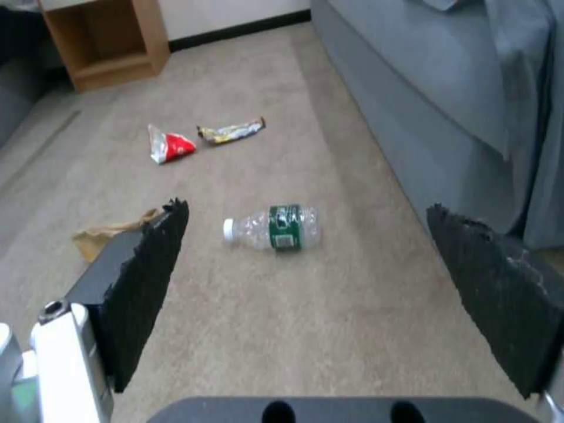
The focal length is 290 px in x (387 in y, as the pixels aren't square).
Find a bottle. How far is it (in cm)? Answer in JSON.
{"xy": [286, 227], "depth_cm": 49.8}
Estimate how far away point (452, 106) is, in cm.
35.5
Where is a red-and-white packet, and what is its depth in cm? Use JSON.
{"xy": [171, 145], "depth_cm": 79.7}
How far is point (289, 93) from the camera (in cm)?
100.1
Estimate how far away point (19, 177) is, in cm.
89.7
